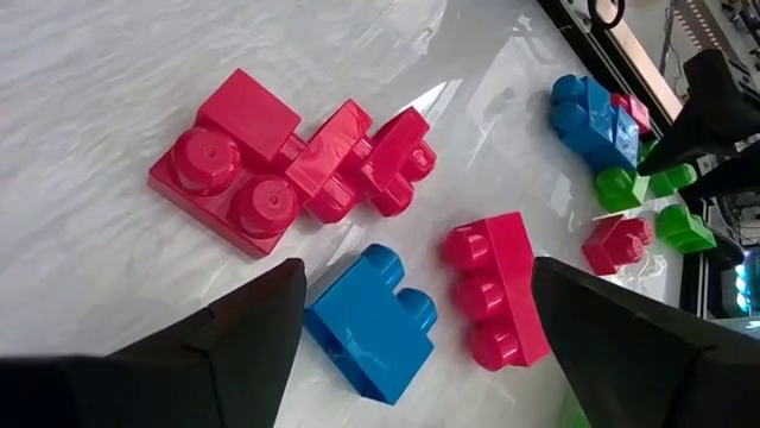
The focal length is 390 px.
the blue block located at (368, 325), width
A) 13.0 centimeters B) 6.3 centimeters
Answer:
B)
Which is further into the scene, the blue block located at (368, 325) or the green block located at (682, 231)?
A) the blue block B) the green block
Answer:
B)
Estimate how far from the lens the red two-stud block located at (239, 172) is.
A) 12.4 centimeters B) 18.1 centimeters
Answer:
B)
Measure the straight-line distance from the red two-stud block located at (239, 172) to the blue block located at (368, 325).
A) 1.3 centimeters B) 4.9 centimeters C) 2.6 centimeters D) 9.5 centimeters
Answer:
D)
